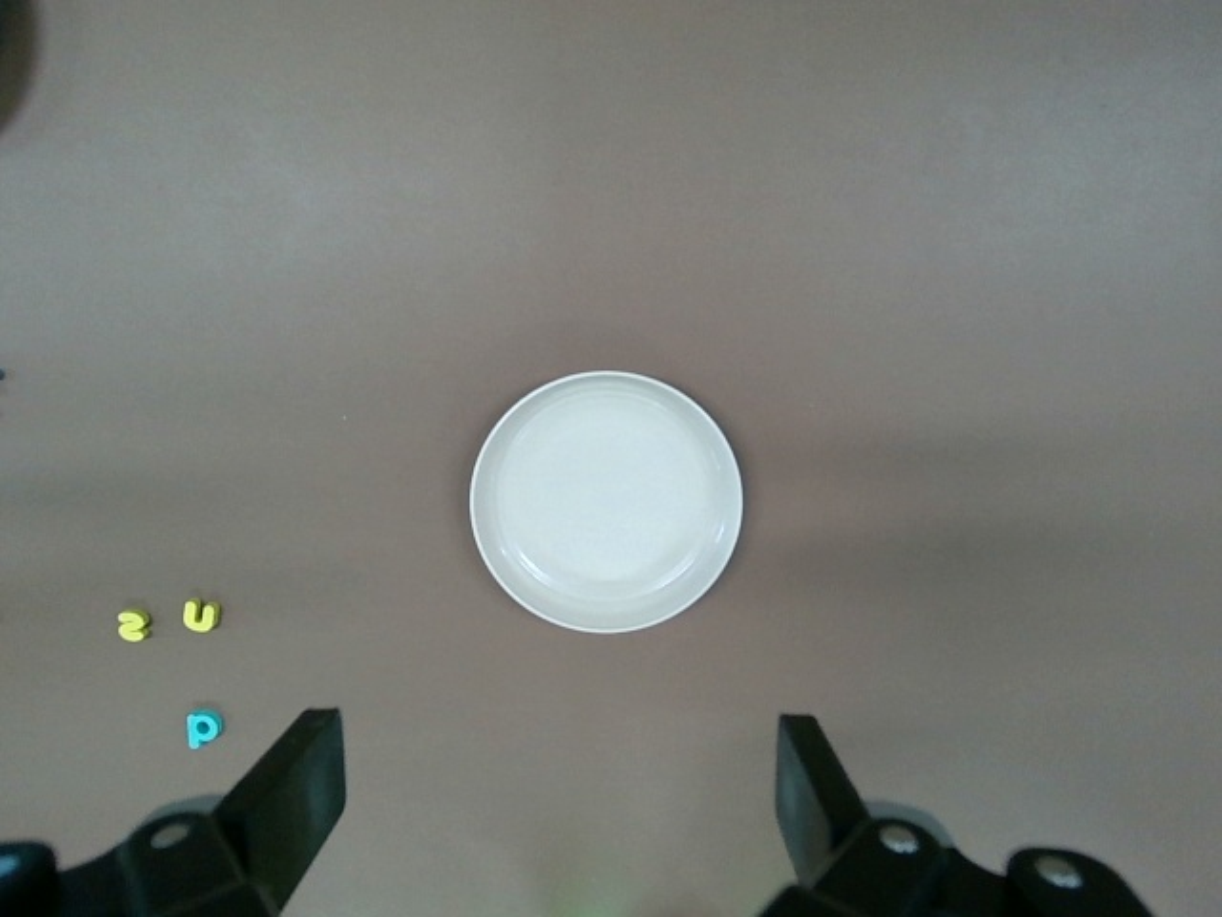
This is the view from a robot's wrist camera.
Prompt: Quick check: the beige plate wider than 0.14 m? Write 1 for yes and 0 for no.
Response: 1

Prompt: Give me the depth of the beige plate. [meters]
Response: 0.561

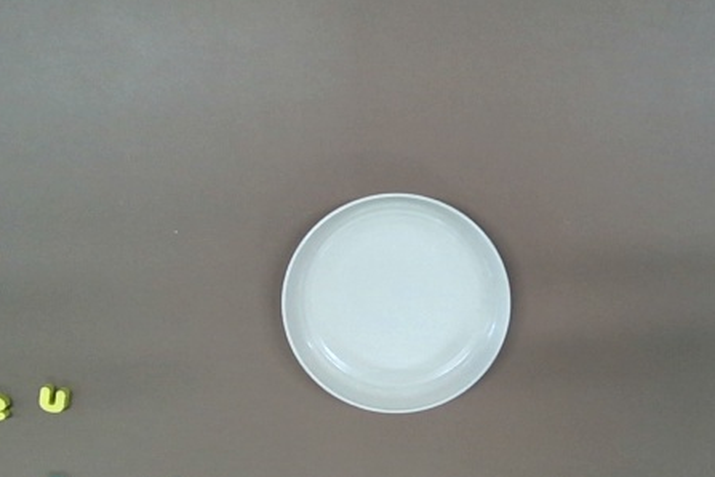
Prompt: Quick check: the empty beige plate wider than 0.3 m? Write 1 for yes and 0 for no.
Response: 0

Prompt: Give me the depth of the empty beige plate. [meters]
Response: 0.559

